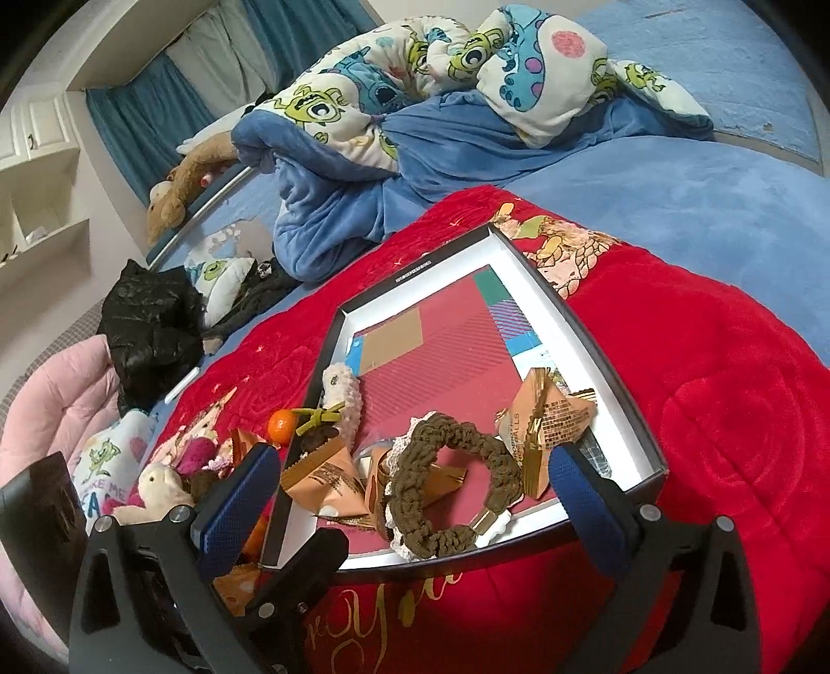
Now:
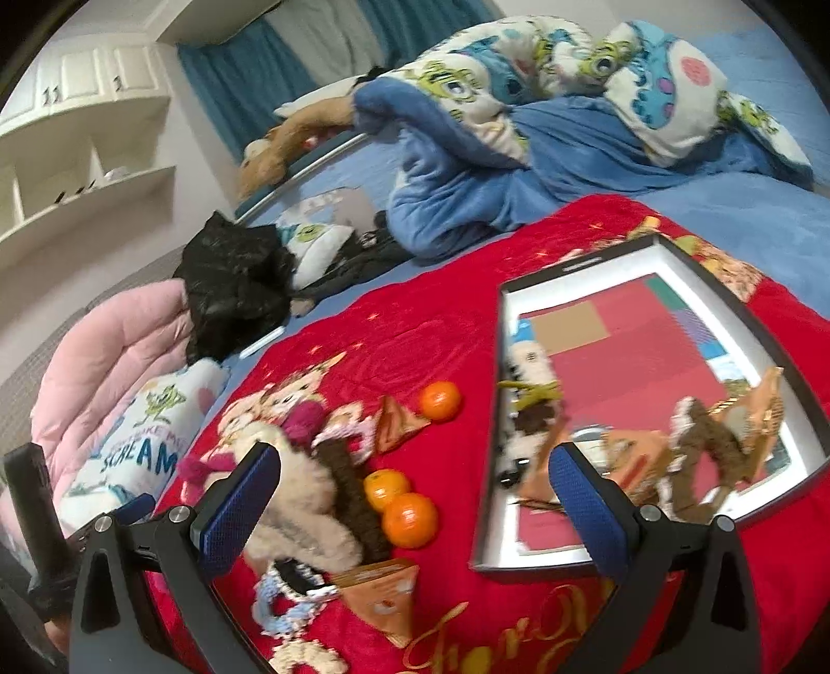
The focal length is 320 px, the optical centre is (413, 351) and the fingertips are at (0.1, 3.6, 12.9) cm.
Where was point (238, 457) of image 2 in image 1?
[141, 494]
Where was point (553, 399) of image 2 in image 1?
[336, 420]
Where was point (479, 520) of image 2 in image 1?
[274, 530]
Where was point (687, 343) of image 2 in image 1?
[497, 339]
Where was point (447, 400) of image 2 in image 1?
[286, 425]
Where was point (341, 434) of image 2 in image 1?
[220, 465]
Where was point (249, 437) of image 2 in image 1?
[146, 478]
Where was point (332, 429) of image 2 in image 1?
[215, 461]
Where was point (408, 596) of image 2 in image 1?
[250, 594]
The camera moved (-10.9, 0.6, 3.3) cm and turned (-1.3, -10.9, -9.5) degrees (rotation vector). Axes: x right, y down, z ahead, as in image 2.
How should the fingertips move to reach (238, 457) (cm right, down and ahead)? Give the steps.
Match in image 1: (141, 494)
Lens distortion: too large to triangulate
Estimated depth ≈ 24.7 cm
Right of the camera ≈ -15.9 cm
Down from the camera ≈ 9.5 cm
From the fingertips = (right, down, depth) - fingertips = (-15.9, 9.5, 24.7) - (0.1, 3.6, 12.9) = (-16.0, 5.9, 11.8) cm
If I closed now, would that point be between the fingertips? no
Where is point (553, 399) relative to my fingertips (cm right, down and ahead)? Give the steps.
Match in image 1: (336, 420)
Lens distortion: too large to triangulate
Estimated depth ≈ 18.6 cm
Right of the camera ≈ 8.8 cm
Down from the camera ≈ 3.0 cm
From the fingertips = (right, down, depth) - fingertips = (8.8, 3.0, 18.6) - (0.1, 3.6, 12.9) = (8.7, -0.6, 5.7) cm
If I closed now, would that point be between the fingertips? no
